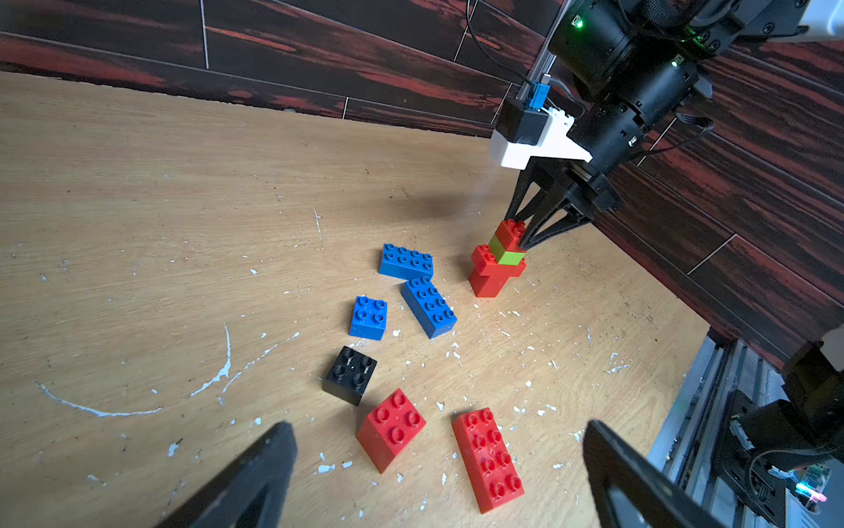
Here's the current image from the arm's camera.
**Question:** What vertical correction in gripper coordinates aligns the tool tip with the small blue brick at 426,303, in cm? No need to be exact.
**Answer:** 8 down

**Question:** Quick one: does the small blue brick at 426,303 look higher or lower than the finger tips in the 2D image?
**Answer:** higher

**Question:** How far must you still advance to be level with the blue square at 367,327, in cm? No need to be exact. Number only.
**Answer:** 16

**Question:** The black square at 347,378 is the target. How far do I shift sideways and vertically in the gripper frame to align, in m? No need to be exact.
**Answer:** 0.06 to the left and 0.09 down

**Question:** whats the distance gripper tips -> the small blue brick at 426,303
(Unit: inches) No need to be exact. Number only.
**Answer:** 8

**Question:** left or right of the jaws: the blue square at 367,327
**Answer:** left

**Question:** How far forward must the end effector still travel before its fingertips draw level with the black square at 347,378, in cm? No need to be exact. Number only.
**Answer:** 11

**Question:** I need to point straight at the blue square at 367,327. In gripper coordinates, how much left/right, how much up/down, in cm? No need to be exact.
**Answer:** 6 to the left and 8 down

